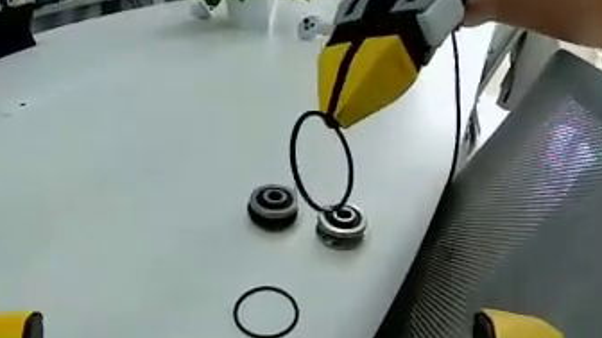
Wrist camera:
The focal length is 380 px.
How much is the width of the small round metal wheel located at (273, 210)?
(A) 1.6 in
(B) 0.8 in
A

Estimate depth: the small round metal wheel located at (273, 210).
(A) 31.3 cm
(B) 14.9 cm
A

